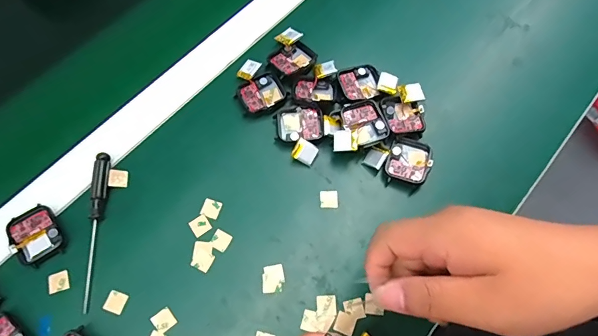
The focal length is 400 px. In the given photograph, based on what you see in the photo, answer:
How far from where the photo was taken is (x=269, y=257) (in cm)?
33.6

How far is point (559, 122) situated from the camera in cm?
39.2

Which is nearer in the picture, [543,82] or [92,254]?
[92,254]

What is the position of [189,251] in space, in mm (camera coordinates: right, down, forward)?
(-92, 70, 336)

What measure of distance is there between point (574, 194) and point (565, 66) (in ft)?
3.294

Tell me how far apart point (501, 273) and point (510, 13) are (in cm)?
33.9

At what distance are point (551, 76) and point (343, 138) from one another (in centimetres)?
23.9

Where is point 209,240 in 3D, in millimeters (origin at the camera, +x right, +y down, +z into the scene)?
(-76, 61, 340)

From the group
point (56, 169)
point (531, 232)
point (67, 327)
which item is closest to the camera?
point (531, 232)

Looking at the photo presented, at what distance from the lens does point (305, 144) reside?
1.184 ft

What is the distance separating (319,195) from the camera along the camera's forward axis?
35.7 cm

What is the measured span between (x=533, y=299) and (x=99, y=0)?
1093 mm

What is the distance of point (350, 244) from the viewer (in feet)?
1.114

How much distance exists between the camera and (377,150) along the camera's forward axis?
364mm

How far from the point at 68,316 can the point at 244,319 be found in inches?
5.38

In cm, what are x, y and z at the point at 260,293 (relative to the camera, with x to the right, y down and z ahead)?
(-3.1, 10.2, 32.5)

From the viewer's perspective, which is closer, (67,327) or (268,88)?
(67,327)

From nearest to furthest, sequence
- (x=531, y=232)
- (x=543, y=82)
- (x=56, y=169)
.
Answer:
(x=531, y=232) → (x=56, y=169) → (x=543, y=82)

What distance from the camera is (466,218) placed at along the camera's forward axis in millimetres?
240

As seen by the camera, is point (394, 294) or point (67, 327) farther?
point (67, 327)

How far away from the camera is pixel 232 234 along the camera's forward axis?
34.2cm

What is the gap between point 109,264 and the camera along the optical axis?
1.091 feet

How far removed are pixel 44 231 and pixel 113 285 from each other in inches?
3.01
